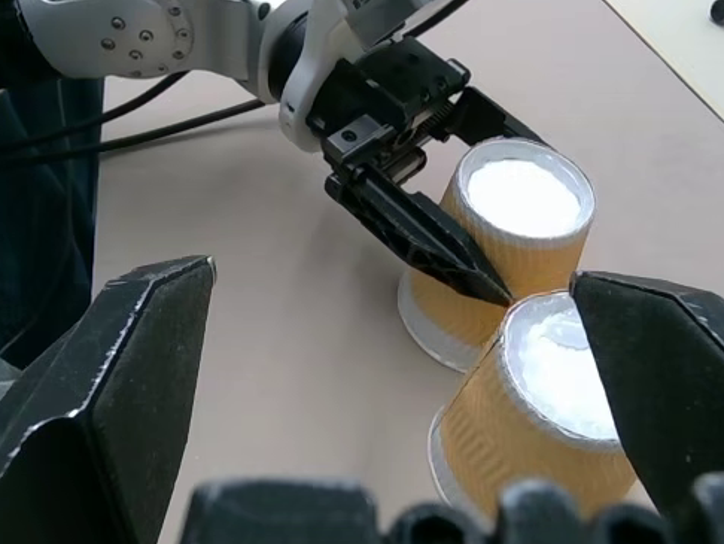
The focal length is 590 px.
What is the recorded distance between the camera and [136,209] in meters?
0.319

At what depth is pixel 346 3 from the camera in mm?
206

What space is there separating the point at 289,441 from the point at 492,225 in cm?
12.0

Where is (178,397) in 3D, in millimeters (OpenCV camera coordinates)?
(-26, 17, 83)

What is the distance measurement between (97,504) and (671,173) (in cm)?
38.6

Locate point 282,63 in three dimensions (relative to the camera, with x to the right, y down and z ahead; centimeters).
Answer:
(-3.6, -9.3, 25.9)

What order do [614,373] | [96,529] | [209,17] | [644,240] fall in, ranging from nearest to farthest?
[96,529]
[614,373]
[209,17]
[644,240]

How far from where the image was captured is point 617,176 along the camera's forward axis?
362 millimetres

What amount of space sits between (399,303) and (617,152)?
0.637ft

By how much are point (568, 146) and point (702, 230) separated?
9.3 cm

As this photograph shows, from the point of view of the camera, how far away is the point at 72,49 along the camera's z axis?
0.862 feet

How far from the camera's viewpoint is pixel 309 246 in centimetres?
31.0

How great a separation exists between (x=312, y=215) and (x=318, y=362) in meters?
0.091

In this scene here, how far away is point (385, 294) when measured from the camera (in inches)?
11.56

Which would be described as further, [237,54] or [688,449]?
[237,54]

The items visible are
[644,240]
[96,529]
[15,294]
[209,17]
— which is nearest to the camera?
[96,529]

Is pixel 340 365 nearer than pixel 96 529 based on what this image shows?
No

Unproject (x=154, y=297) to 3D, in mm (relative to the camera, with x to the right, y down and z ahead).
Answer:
(-27, 3, 76)

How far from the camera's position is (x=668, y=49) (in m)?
0.460

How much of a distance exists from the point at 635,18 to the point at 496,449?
44.9 cm

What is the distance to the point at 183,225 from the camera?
314mm

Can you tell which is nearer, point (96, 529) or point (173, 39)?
point (96, 529)

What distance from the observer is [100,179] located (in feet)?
1.084
